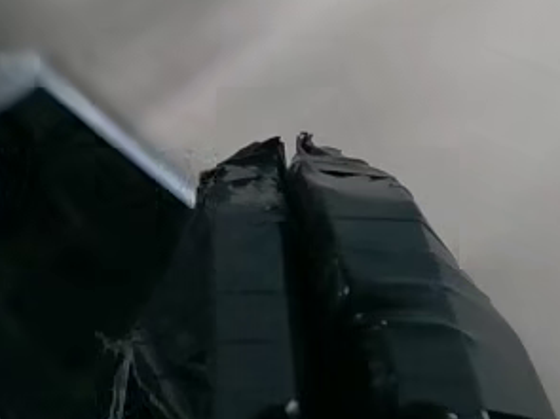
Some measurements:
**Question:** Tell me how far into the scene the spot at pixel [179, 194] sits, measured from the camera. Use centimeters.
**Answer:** 15.7 cm

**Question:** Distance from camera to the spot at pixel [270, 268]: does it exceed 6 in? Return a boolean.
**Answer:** false

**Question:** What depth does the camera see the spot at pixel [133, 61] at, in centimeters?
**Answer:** 18.5 cm

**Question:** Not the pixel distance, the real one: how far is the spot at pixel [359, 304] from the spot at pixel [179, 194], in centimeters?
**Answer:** 9.8 cm

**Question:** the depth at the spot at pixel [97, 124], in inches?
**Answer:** 6.8 in

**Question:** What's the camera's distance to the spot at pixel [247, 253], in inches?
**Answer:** 2.7 in

